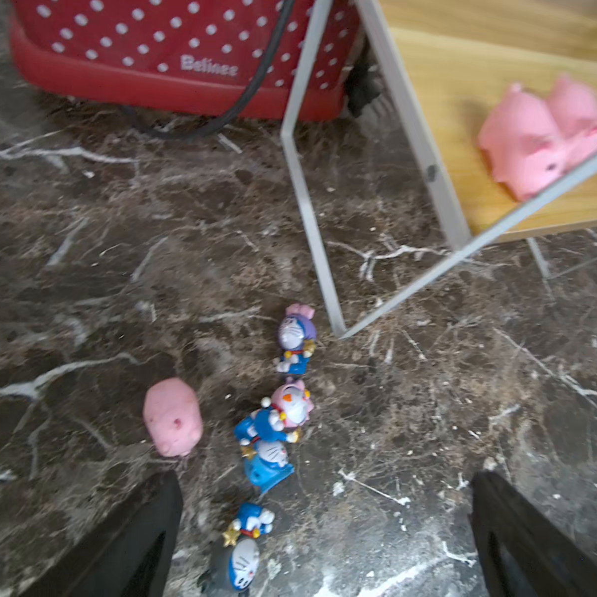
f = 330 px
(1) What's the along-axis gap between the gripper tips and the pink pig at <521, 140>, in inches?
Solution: 4.0 inches.
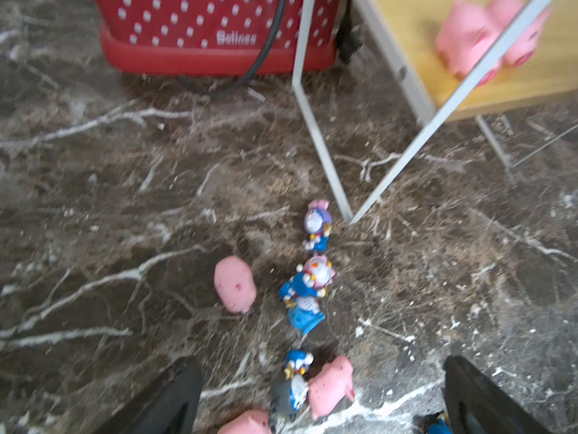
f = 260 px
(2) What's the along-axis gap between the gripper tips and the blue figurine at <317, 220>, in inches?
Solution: 6.8 inches.
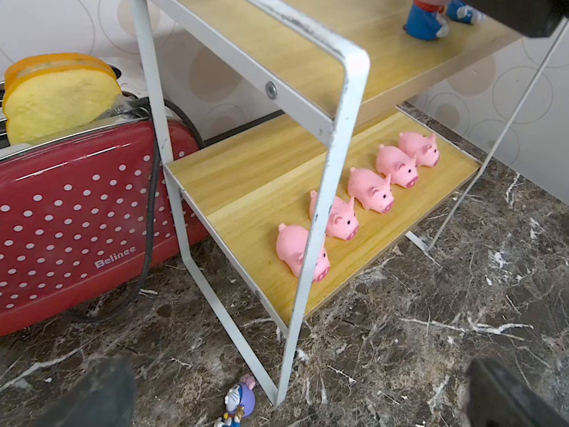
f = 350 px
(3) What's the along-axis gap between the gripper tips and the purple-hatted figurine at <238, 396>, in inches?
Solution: 5.9 inches.
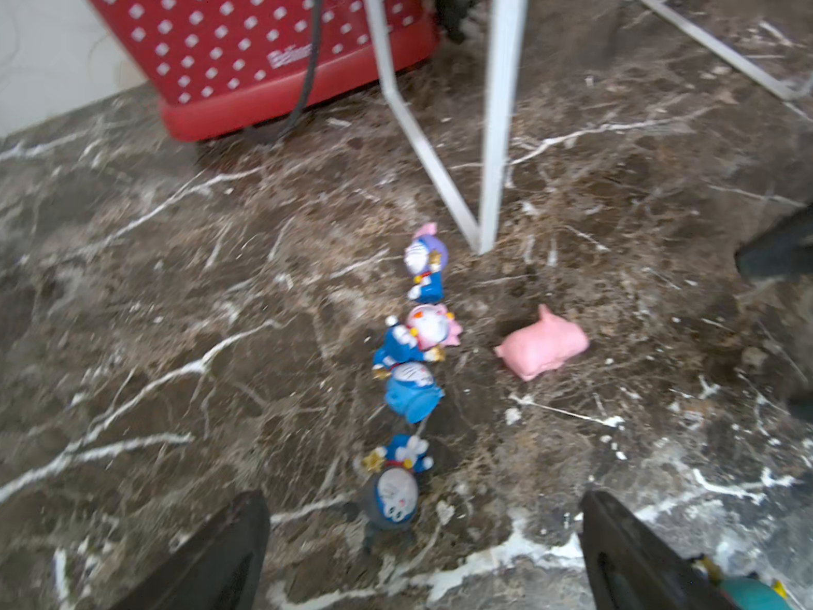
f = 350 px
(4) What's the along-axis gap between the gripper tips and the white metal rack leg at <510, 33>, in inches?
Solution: 4.0 inches.
